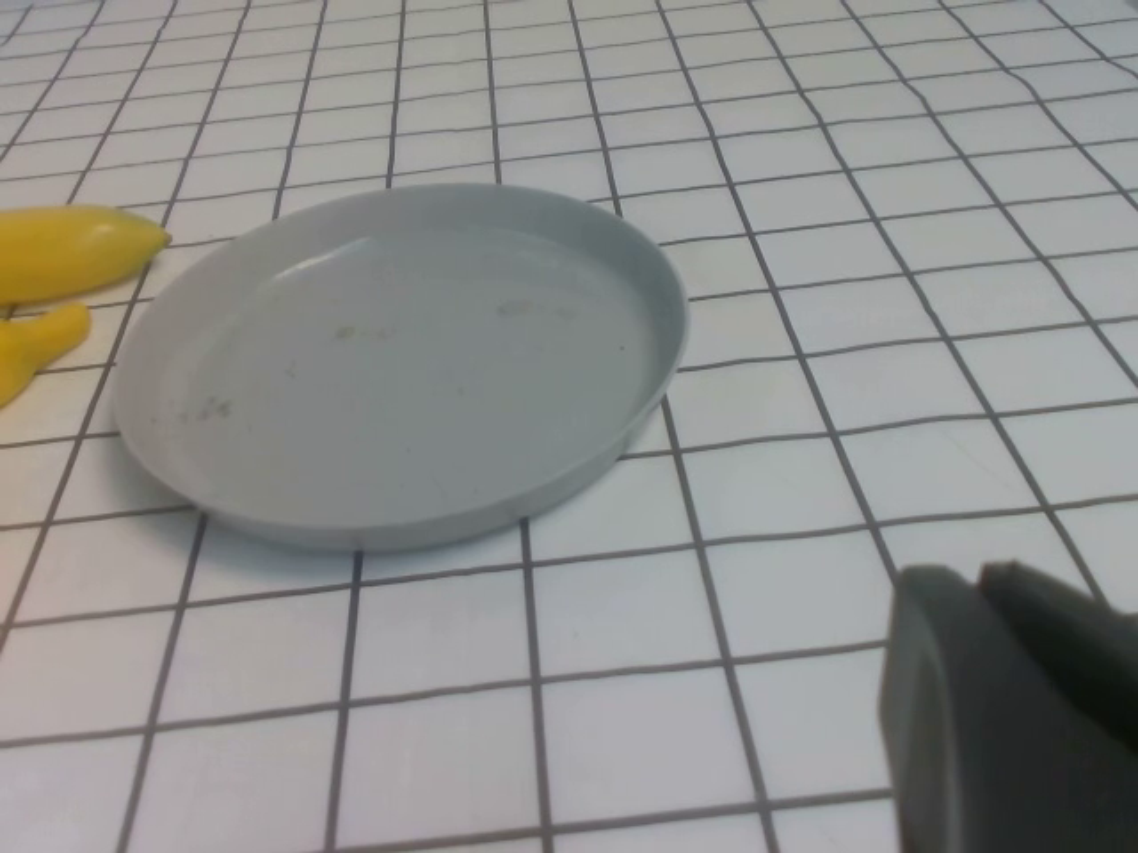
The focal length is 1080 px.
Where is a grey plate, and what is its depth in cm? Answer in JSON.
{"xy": [411, 356], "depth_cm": 37.2}
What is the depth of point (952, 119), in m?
0.481
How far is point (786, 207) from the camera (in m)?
0.436
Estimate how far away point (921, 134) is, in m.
0.474
